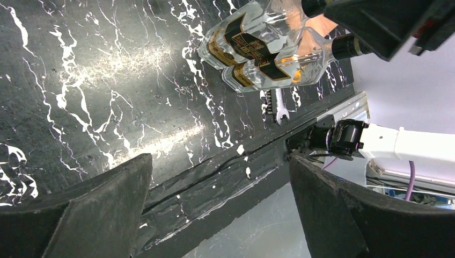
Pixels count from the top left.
Prompt: Which way should a virtual pan shift the view, left or right, so that the dark cap near column 348, row 48 drifts toward the centre?
Response: right

Prompt: If you ran np.flipud on the photo, which side would the dark cap near column 348, row 48 appear on, left or right?
Response: right

